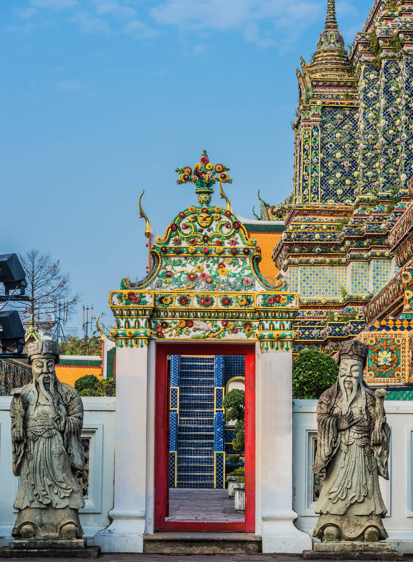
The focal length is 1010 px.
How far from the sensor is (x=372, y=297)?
26.0 meters

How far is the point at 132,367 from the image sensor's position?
40.4 ft

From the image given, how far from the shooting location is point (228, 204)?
13109mm

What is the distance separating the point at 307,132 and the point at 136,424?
17.8 meters

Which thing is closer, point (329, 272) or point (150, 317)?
point (150, 317)

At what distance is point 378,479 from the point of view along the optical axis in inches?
479

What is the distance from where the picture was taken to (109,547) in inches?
465

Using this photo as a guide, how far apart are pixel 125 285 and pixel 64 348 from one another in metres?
48.6

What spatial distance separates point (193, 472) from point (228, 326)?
14.7 metres

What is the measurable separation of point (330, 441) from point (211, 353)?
245cm

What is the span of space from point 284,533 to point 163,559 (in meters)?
1.54

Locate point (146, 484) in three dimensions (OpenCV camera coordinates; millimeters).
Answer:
(-721, 2447, 12148)

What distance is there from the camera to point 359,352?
1156cm

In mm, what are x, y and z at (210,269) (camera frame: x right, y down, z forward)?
(44, -147, 12672)

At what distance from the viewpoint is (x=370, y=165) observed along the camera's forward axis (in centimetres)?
2742

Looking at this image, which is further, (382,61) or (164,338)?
(382,61)

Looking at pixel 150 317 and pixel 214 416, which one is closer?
pixel 150 317

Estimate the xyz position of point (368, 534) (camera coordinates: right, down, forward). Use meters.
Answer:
(1.79, 2.80, 11.17)

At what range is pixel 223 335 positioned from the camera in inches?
491

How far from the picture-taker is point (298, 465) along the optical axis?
12.4m

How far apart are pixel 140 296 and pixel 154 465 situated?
2065mm
